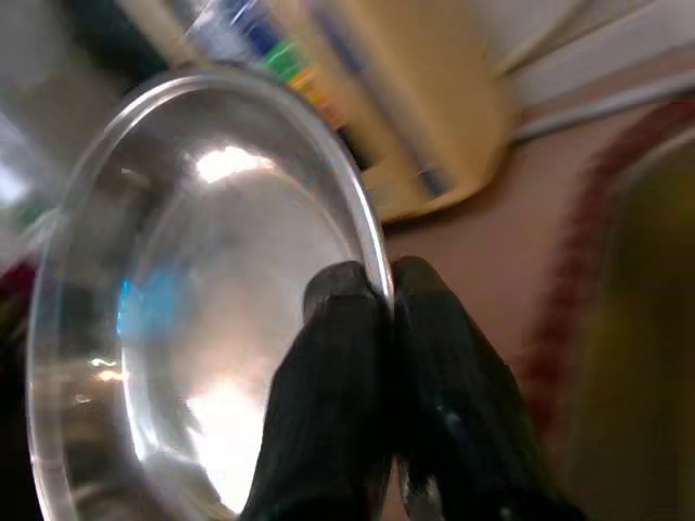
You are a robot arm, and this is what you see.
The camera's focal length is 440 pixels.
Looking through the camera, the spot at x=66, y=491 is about 0.161m away.
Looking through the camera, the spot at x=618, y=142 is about 0.252m away.
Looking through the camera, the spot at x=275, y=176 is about 0.138m away.
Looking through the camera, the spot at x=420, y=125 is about 0.246m away.
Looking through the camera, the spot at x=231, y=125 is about 0.137m away.
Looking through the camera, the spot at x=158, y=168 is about 0.162m away.
